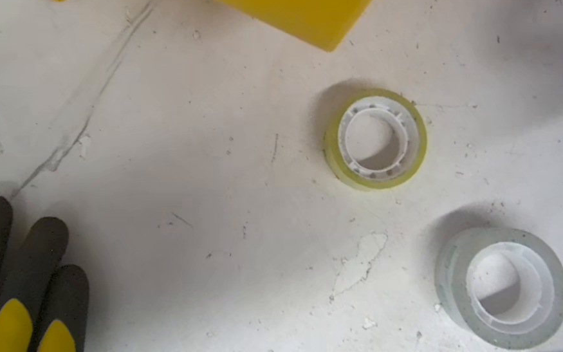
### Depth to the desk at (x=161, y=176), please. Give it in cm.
20.8 cm.

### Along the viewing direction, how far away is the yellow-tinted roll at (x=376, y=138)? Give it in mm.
213 mm.

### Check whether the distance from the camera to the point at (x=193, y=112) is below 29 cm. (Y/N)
Y.

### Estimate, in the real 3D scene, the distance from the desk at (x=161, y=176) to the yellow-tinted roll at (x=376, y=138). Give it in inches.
4.1 in.

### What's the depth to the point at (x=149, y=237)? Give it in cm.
20.5 cm.

